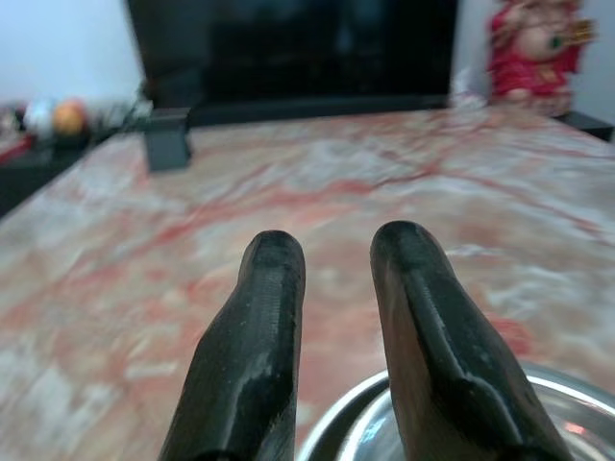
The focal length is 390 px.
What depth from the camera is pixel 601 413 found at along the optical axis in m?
0.173

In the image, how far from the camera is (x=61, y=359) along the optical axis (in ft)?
0.943

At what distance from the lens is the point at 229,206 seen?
0.487 metres

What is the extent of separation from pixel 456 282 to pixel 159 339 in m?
0.273

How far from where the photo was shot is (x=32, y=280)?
14.97 inches

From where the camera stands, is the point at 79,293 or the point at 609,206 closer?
the point at 79,293

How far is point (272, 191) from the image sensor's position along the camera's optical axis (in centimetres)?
51.7

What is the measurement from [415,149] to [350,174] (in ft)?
0.463

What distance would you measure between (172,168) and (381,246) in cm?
57.7

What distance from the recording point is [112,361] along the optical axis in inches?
11.09

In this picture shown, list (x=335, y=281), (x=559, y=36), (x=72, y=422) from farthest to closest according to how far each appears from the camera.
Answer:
(x=559, y=36) > (x=335, y=281) > (x=72, y=422)

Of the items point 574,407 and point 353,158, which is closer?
point 574,407

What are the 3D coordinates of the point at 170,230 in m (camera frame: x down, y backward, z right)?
(-0.002, -0.447, -0.159)

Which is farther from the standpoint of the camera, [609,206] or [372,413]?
[609,206]

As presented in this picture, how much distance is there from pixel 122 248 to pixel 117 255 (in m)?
0.015

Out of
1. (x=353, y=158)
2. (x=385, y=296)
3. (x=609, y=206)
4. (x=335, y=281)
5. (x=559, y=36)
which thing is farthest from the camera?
(x=559, y=36)

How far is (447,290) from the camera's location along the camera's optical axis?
72 mm

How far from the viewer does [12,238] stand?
0.464 meters

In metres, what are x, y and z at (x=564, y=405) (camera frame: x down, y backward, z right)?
(0.082, -0.182, 0.121)

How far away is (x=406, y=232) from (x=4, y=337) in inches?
14.07

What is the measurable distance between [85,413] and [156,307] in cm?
9.9

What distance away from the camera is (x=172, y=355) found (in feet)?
0.924

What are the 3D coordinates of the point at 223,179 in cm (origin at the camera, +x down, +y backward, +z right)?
(-7.8, -56.9, -12.5)
